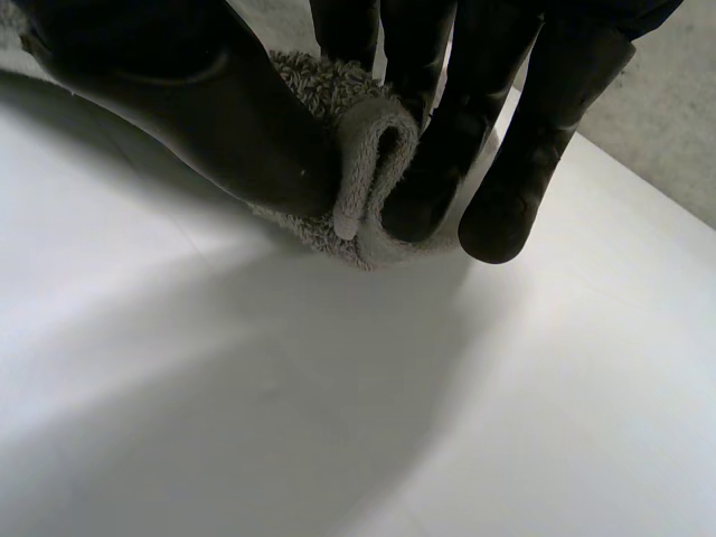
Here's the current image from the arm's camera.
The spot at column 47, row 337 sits 4.0 inches from the camera.
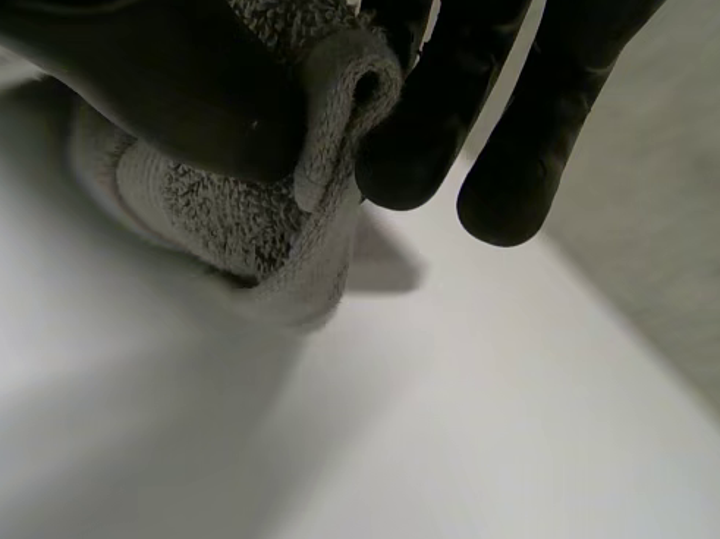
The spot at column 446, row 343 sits 14.4 inches from the camera.
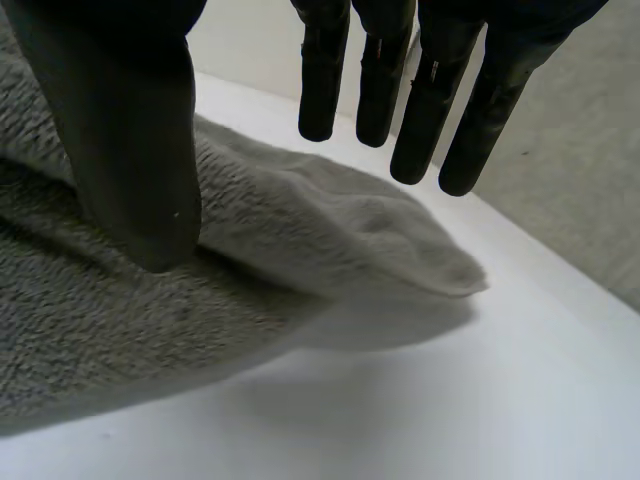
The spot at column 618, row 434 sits 9.7 inches from the camera.
